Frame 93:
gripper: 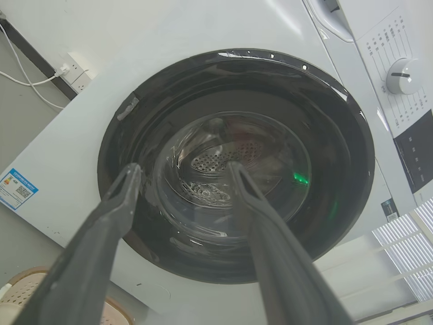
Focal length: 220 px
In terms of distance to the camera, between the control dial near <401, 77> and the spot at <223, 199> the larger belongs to the spot at <223, 199>.
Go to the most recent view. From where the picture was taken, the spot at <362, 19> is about 34.7 cm away.
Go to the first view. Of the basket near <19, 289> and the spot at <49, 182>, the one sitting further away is the spot at <49, 182>.
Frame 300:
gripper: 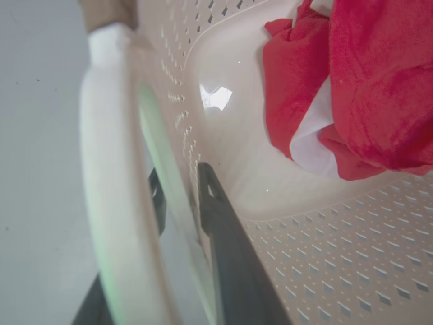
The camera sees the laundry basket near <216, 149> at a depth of 22.2 cm.
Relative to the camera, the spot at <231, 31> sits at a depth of 19.6 cm.
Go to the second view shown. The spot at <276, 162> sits 23.0 cm from the camera.
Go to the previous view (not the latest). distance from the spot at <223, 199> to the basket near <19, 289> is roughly 43.0 cm
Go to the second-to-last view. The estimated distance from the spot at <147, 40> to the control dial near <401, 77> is 41.2 cm.
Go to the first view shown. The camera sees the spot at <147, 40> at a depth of 31.6 cm.
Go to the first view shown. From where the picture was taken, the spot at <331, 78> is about 34.1 cm away.
